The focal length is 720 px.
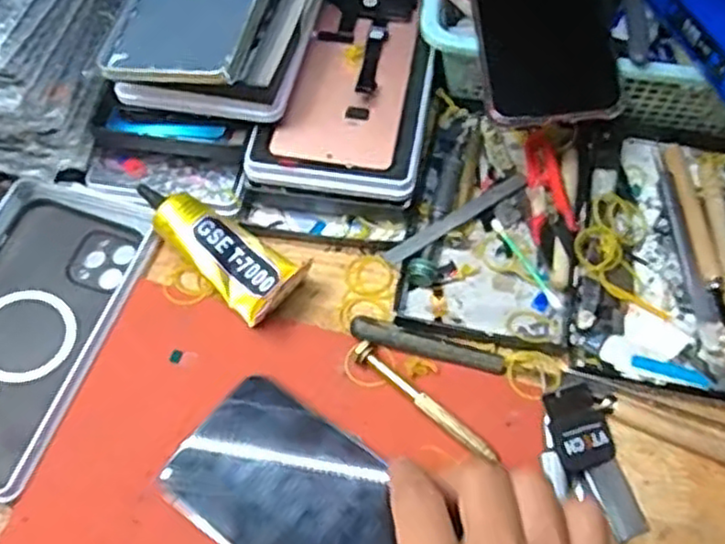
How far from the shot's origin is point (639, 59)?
1.323 ft

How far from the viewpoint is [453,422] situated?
1.221 feet

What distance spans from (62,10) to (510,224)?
28.5 cm

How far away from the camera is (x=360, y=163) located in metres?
0.420

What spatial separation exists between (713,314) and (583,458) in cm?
12.0

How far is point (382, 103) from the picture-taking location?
441 millimetres

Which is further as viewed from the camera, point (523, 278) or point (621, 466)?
point (523, 278)

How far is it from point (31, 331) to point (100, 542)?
0.128 metres

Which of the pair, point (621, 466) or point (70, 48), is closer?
point (621, 466)

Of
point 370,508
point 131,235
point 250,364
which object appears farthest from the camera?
point 131,235

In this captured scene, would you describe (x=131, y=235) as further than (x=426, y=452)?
Yes

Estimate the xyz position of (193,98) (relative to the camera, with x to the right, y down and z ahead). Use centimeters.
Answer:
(-9.6, -9.8, 40.9)

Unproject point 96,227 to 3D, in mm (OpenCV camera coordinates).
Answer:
(-164, -27, 447)

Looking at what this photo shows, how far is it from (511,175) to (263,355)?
19.3 cm

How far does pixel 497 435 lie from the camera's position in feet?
1.224

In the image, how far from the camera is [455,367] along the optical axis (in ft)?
1.285

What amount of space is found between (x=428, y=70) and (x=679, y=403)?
0.801 ft

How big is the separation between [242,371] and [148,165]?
0.153m

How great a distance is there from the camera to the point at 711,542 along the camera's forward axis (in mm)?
350

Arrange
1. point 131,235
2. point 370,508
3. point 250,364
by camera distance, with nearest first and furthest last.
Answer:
point 370,508 → point 250,364 → point 131,235

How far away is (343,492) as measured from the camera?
1.154 feet

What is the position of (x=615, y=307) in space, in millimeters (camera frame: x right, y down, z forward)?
(144, 20, 411)

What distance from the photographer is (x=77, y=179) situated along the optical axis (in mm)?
450
